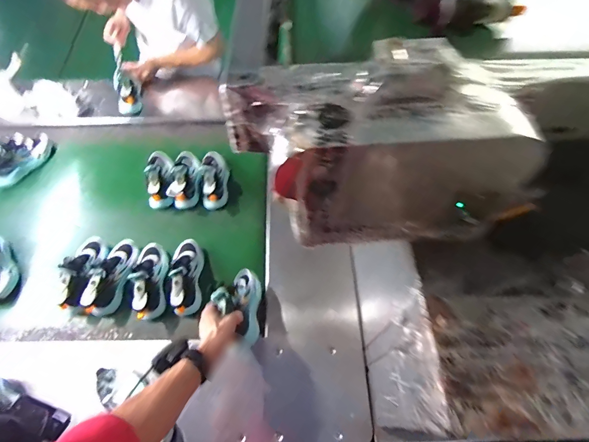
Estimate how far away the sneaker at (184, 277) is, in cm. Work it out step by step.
Edge pixels: (188, 238), (183, 317)
Physical size across the line of sight ≈ 21.3 cm
Apparent size = √((188 - 183)² + (317 - 238)²) = 79 px
Focal length ≈ 330 px
Distance from the camera = focal length · physical size / apparent size = 330 · 21.3 / 79 = 89.0 cm
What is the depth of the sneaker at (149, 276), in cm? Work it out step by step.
Edge pixels: (151, 242), (145, 320)
Physical size across the line of sight ≈ 21.2 cm
Apparent size = √((151 - 145)² + (320 - 242)²) = 78 px
Distance from the camera = focal length · physical size / apparent size = 330 · 21.2 / 78 = 89.7 cm
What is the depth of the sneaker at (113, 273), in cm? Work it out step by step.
Edge pixels: (125, 239), (97, 317)
Physical size across the line of sight ≈ 22.8 cm
Apparent size = √((125 - 97)² + (317 - 239)²) = 83 px
Distance from the camera = focal length · physical size / apparent size = 330 · 22.8 / 83 = 90.7 cm
